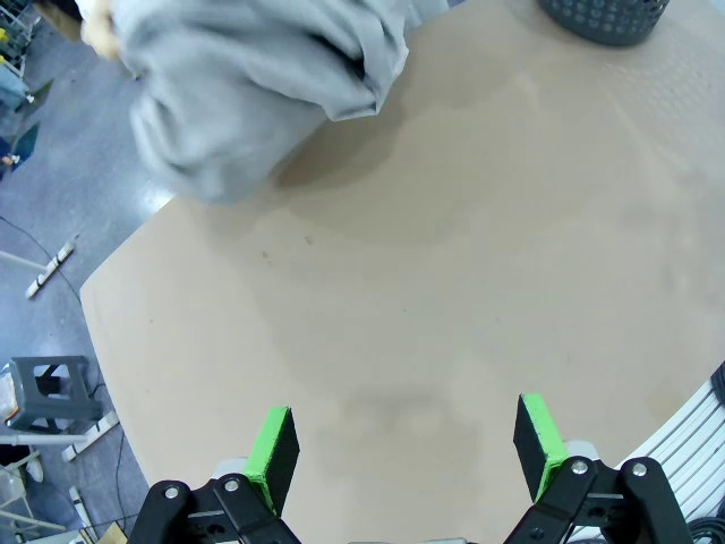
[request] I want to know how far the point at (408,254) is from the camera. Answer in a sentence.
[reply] Seen from the camera, the point at (408,254) lies at a depth of 0.439 meters.
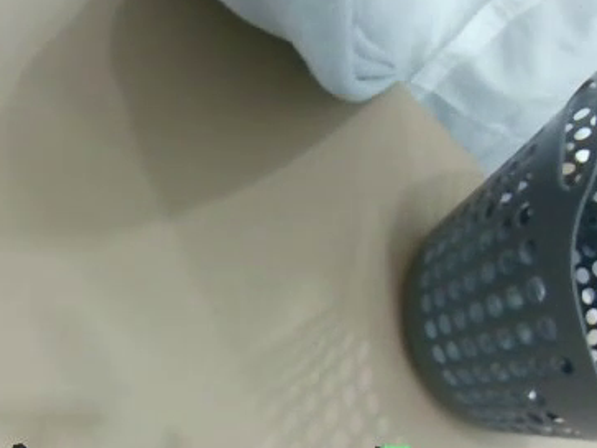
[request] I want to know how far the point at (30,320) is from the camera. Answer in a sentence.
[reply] Seen from the camera, the point at (30,320) lies at a depth of 0.366 meters.
